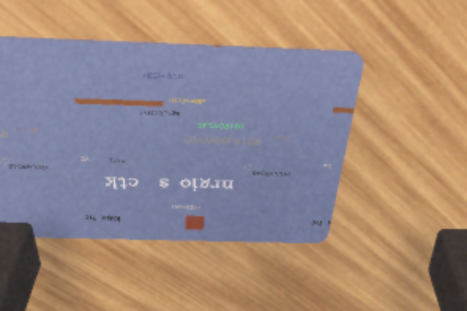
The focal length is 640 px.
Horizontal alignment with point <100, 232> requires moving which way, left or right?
left
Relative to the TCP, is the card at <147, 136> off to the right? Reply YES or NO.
NO
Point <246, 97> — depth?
13.4cm
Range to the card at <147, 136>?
13.9cm
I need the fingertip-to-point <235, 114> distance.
2.8cm
